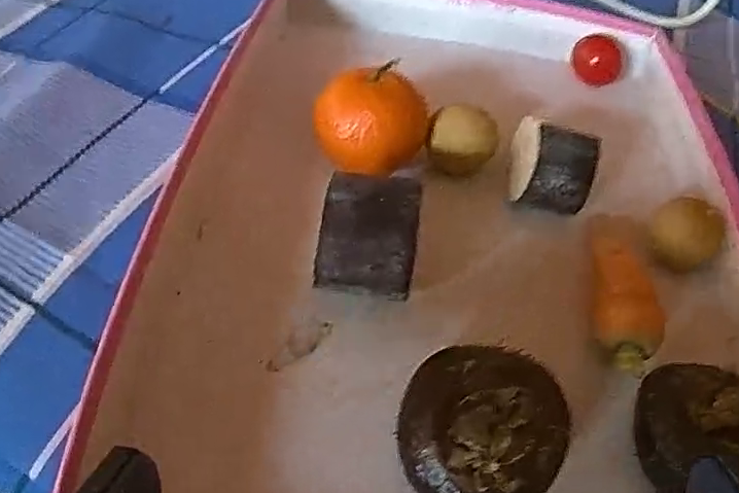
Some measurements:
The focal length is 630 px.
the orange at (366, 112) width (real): 1.5 inches.
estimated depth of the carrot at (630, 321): 7.0 inches.
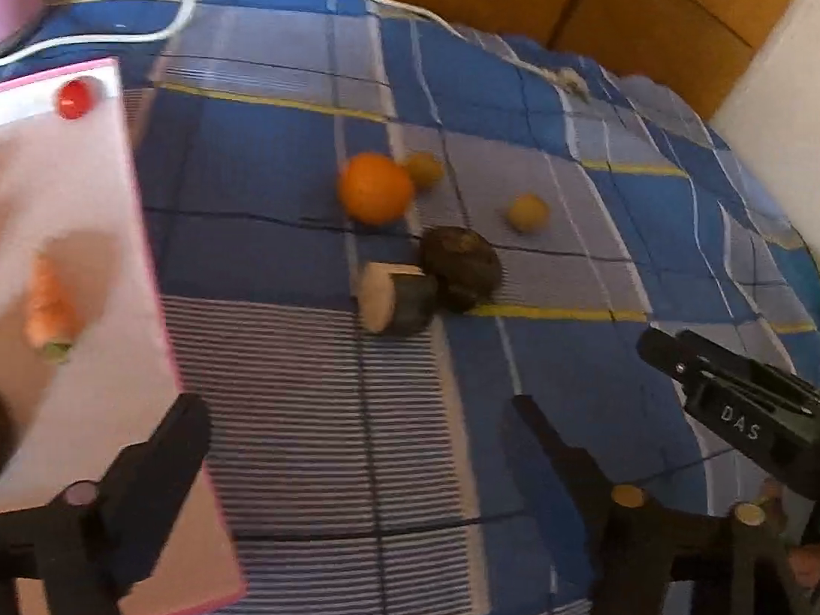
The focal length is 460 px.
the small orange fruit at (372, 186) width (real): 1.5 inches.
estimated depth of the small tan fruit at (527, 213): 10.9 inches.
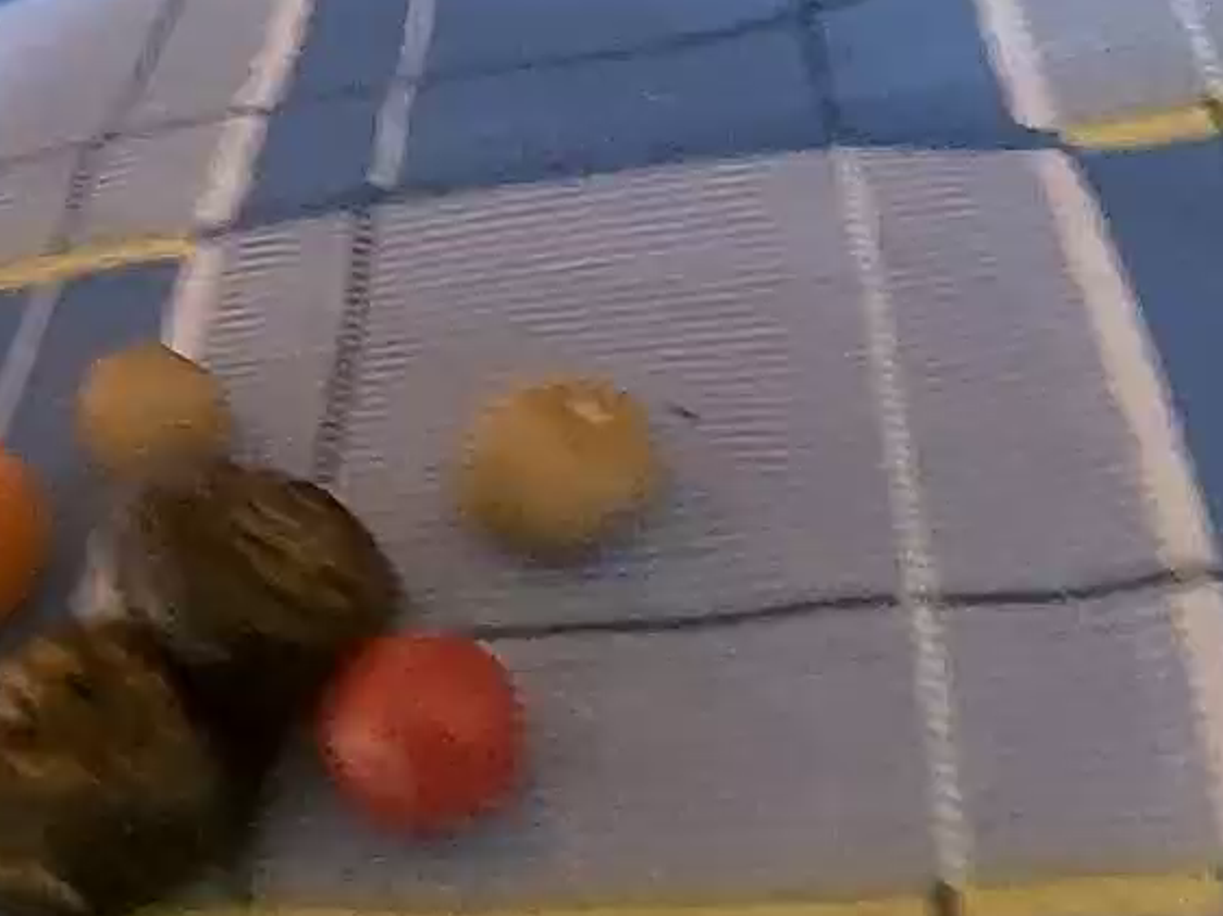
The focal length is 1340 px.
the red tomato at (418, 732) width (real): 1.0 inches.
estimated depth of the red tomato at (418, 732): 6.5 inches.
